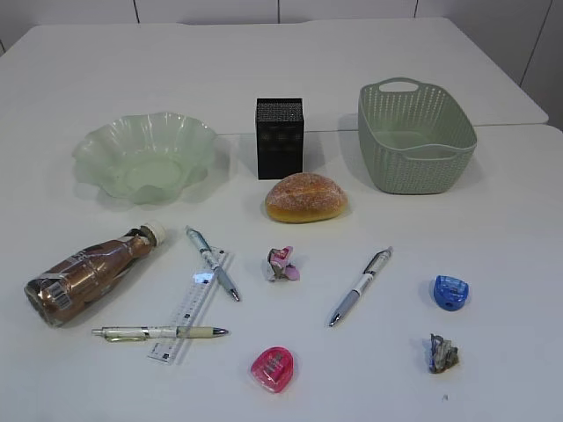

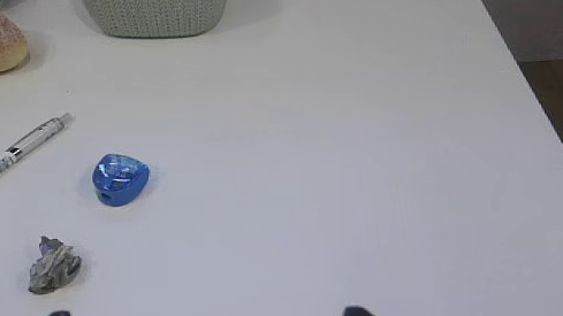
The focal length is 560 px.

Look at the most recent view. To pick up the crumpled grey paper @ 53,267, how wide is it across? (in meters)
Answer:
0.028 metres
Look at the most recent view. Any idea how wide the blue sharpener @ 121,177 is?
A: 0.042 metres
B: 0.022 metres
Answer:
A
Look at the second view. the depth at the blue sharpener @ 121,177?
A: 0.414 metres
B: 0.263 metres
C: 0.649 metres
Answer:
A
